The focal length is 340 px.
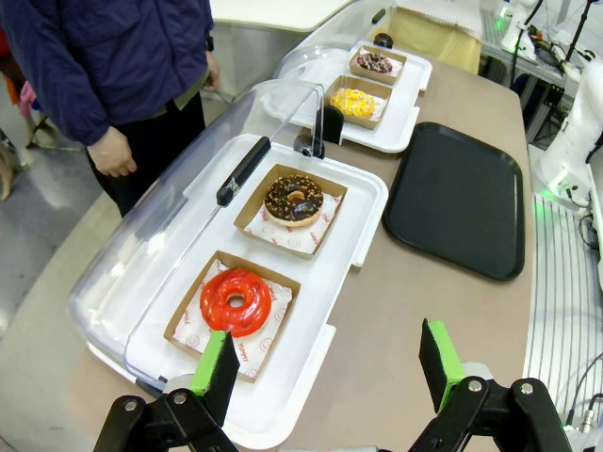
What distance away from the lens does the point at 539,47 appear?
114.6 cm

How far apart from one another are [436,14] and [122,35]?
109.6 centimetres

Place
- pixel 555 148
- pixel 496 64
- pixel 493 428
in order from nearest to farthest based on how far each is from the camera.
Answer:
pixel 493 428 → pixel 555 148 → pixel 496 64

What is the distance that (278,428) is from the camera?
1.184 ft

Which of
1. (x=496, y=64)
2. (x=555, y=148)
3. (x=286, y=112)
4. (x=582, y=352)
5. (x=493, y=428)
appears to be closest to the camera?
(x=493, y=428)

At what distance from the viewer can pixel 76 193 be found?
1715 millimetres

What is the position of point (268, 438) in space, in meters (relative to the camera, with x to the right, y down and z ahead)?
(-0.040, 0.248, 0.356)

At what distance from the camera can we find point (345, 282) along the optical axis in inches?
19.41

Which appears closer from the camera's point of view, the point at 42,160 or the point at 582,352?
the point at 582,352

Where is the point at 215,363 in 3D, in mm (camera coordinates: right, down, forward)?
(-30, 46, 111)

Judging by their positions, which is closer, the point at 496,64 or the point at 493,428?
the point at 493,428

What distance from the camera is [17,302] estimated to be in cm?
130.8

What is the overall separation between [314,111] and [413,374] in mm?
412

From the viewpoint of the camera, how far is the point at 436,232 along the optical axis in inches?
21.38

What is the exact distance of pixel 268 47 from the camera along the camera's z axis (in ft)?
3.994

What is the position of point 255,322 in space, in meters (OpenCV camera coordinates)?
(-0.058, 0.117, 0.425)

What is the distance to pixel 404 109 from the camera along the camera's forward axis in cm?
72.8

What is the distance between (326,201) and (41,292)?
161.1 cm

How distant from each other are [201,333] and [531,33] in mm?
1825

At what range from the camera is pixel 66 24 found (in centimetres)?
40.4

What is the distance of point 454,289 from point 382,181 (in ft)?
0.770

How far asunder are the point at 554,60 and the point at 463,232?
4.181 ft
